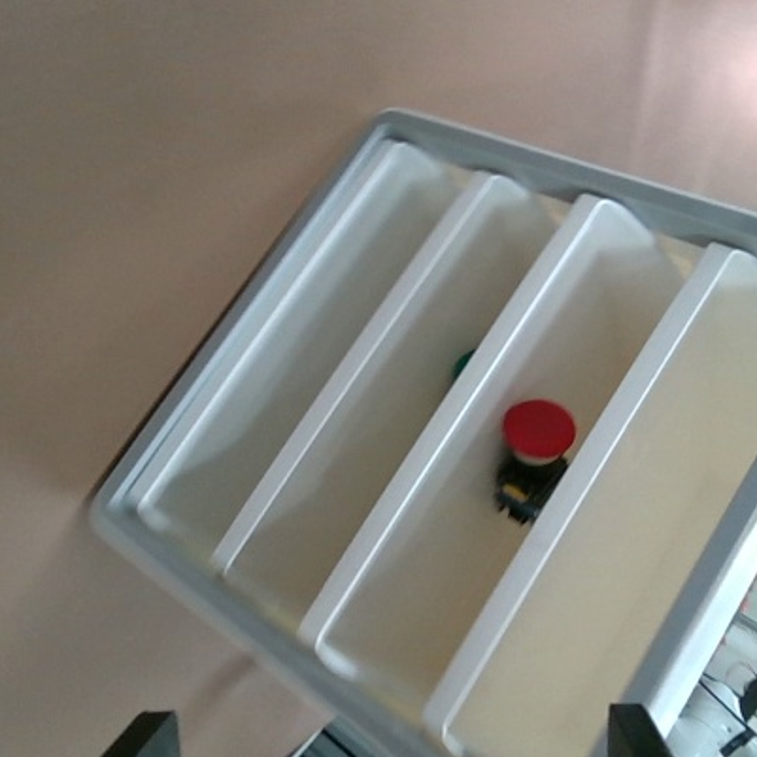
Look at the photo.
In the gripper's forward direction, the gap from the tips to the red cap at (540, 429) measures 231 mm.
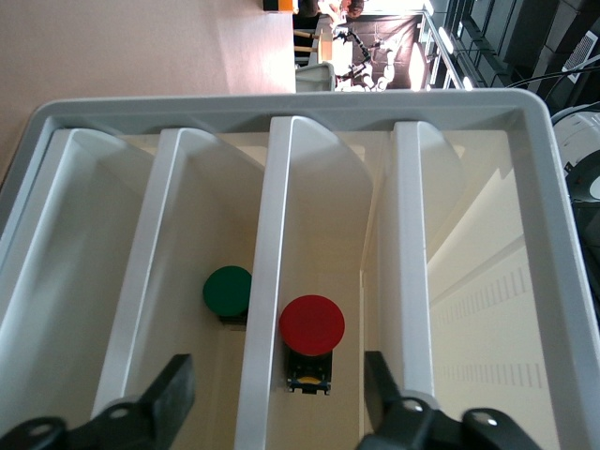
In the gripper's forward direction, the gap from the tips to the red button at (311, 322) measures 53 mm.
